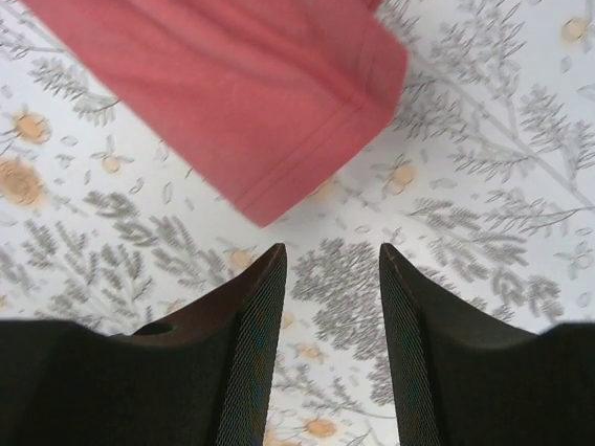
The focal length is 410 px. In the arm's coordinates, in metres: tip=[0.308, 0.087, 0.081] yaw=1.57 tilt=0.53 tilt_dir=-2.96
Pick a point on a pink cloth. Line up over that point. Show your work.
Pink cloth: at (247, 50)
Where the gripper would land: (348, 188)
Offset right in the picture ≈ -0.045 m
Offset up in the picture ≈ 0.068 m
Picture right, in the arm's axes = (cos(yaw), sin(yaw)) = (cos(1.57), sin(1.57)) = (0.001, 1.000)
Picture up, in the arm's axes = (-sin(yaw), cos(yaw)) = (-1.000, 0.001)
Move = offset right × picture right + offset up × picture up = -0.045 × (0.001, 1.000) + 0.068 × (-1.000, 0.001) = (-0.068, -0.045) m
New position = tip + move = (0.308, 0.087) + (-0.068, -0.045) = (0.240, 0.042) m
Length of the move = √((-0.068)² + (-0.045)²) = 0.082 m
Lined up already (within 0.02 m)? 0.082 ≥ 0.02, so no
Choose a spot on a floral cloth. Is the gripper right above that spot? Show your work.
Floral cloth: at (515, 176)
Where the gripper would land: (348, 188)
Offset right in the picture ≈ 0.083 m
Offset up in the picture ≈ 0.009 m
Picture right, in the arm's axes = (cos(yaw), sin(yaw)) = (cos(1.57), sin(1.57)) = (0.001, 1.000)
Picture up, in the arm's axes = (-sin(yaw), cos(yaw)) = (-1.000, 0.001)
Move = offset right × picture right + offset up × picture up = 0.083 × (0.001, 1.000) + 0.009 × (-1.000, 0.001) = (-0.009, 0.083) m
New position = tip + move = (0.308, 0.087) + (-0.009, 0.083) = (0.299, 0.170) m
Length of the move = √((-0.009)² + 0.083²) = 0.083 m
Lined up (within 0.02 m)? 0.083 ≥ 0.02, so no
